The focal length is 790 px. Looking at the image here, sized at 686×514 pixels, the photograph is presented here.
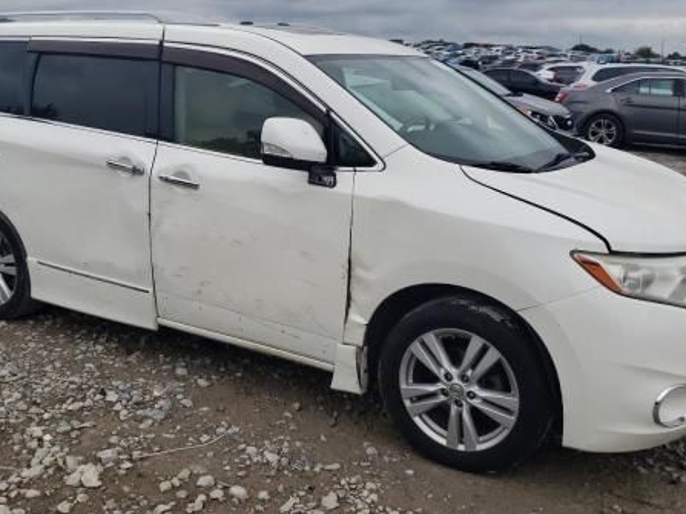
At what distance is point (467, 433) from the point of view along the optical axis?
10.8 ft

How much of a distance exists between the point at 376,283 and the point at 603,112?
1239 centimetres

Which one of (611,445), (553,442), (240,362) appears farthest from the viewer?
(240,362)

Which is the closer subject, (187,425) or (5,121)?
(187,425)

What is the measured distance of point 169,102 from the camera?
401cm

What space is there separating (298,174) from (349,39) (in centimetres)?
122

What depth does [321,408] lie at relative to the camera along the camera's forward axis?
3.93 metres

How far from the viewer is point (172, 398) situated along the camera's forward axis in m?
4.01

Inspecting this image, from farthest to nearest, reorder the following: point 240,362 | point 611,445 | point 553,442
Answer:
point 240,362 > point 553,442 > point 611,445

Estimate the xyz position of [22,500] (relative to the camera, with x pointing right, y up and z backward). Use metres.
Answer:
(-1.26, -0.96, -3.14)

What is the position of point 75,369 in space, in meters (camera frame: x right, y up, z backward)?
(-1.45, -0.61, -4.32)

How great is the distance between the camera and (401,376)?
339 centimetres

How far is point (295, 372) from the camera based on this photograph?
432 centimetres

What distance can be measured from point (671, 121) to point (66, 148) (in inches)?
485

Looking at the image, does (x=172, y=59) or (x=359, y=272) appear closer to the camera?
(x=359, y=272)

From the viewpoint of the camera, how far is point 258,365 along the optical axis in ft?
14.3

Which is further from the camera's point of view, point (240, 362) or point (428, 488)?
point (240, 362)

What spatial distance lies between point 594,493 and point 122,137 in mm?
2836

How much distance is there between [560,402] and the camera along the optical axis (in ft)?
10.3

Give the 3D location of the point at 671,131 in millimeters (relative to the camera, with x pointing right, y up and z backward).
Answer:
(5858, 2247, -14052)

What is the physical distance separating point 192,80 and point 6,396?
184cm

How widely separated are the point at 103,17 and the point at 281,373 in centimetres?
227

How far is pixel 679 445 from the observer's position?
144 inches
